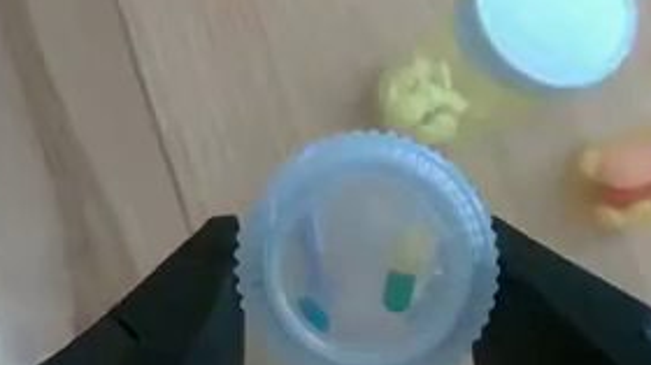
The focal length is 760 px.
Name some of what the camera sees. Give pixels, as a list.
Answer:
- clear-capped bottle (368, 268)

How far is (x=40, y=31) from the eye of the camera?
0.30m

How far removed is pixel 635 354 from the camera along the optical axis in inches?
2.69

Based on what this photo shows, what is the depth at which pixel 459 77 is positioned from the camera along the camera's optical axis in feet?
0.55

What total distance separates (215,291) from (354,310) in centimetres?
1.8

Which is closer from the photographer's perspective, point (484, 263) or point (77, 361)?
point (77, 361)

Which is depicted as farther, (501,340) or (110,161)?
(110,161)

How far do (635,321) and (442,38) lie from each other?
107mm

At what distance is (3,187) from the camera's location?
0.29m

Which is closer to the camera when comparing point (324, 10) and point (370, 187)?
point (370, 187)

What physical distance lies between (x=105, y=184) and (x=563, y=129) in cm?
18.5

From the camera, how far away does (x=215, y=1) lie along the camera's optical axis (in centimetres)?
16.3

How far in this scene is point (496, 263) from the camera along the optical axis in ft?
0.30

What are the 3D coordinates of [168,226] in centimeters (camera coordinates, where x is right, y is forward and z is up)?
(-6.2, 29.8, -1.7)

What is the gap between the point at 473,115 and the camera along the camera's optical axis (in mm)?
171

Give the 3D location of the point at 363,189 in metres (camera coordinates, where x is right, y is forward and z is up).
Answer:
(0.005, 0.092, -0.001)

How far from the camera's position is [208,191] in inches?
6.17

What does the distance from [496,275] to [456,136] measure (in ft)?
0.27
